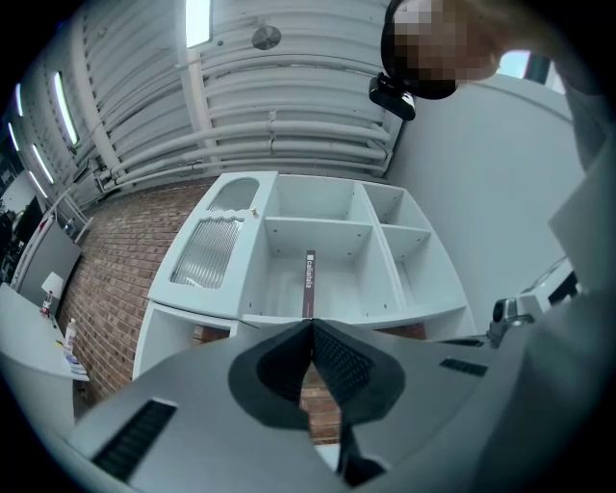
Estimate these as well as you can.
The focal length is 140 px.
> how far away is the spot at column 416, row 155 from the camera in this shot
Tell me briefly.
I'd say 90.9 centimeters.
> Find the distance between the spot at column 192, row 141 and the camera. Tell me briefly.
It's 91.6 centimeters away.
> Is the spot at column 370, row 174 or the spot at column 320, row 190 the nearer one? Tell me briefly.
The spot at column 320, row 190.
